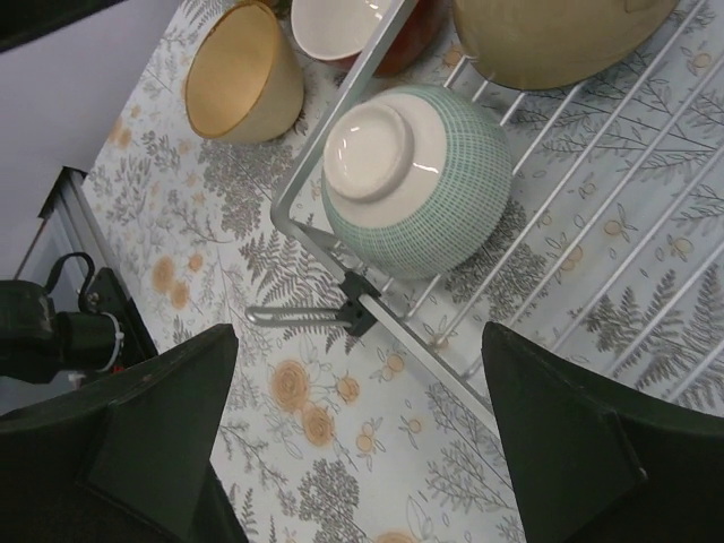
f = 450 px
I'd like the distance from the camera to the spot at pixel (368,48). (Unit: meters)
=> 0.233 m
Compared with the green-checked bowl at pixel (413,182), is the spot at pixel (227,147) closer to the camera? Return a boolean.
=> False
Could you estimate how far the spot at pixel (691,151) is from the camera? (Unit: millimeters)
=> 228 mm
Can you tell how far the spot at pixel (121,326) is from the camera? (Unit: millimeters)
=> 483 mm
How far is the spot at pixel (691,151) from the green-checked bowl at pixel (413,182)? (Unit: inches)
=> 5.9 in
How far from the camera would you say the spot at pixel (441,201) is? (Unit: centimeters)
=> 21.1 cm
